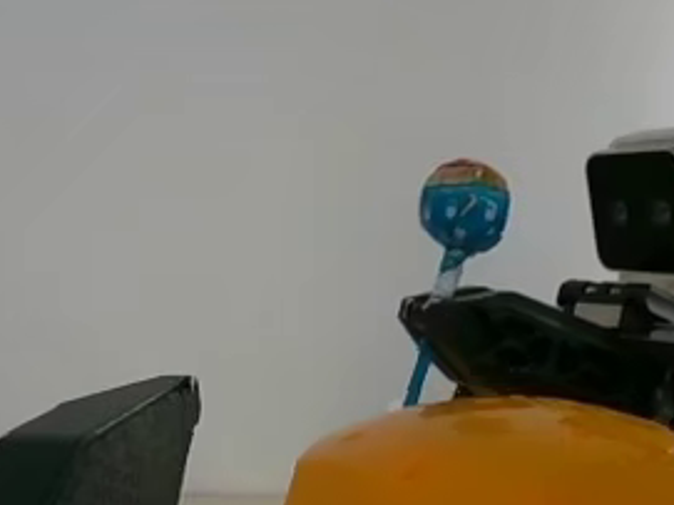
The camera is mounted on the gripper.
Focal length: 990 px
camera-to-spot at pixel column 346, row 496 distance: 0.170 metres
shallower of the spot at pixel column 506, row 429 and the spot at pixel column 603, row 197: the spot at pixel column 506, row 429
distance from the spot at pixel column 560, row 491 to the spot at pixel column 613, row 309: 0.165 metres
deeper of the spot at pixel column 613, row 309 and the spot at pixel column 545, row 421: the spot at pixel column 613, row 309
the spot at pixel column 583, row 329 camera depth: 0.287 metres
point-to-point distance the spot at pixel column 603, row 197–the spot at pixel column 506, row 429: 0.177 metres
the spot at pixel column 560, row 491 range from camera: 0.154 metres
